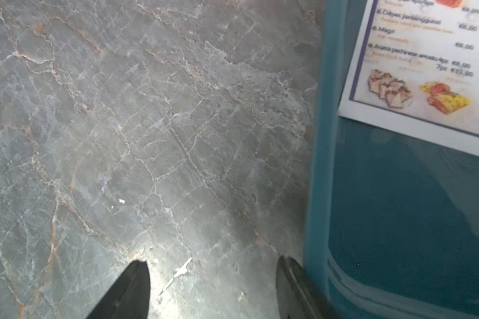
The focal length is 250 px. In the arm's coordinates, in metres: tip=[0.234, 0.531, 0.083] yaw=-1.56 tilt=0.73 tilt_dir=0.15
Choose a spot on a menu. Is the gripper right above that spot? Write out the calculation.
Menu: pixel (461, 73)
Where the gripper would land: (226, 242)
Error right in the picture ≈ 0.150 m
Error up in the picture ≈ 0.098 m
Picture right, in the arm's axes = (cos(yaw), sin(yaw)) = (cos(-1.56), sin(-1.56)) = (0.011, -1.000)
Picture up, in the arm's axes = (-sin(yaw), cos(yaw)) = (1.000, 0.011)
Move = error right × picture right + error up × picture up = 0.150 × (0.011, -1.000) + 0.098 × (1.000, 0.011) = (0.100, -0.149) m
New position = tip + move = (0.234, 0.531) + (0.100, -0.149) = (0.334, 0.382) m
Distance to move = √(0.100² + (-0.149)²) = 0.179 m
Lined up (within 0.02 m)? 0.179 ≥ 0.02, so no
